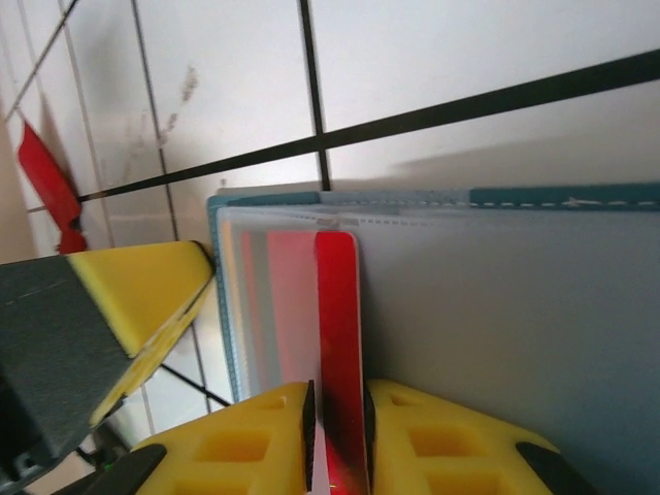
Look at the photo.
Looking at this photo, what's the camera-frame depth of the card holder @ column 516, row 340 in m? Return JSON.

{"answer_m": 0.067}

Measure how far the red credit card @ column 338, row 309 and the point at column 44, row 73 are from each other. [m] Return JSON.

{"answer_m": 0.317}

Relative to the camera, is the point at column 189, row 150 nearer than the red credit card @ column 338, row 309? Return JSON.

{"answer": false}

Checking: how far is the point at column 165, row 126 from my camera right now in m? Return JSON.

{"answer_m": 0.166}

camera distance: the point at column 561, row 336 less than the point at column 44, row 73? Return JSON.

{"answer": true}

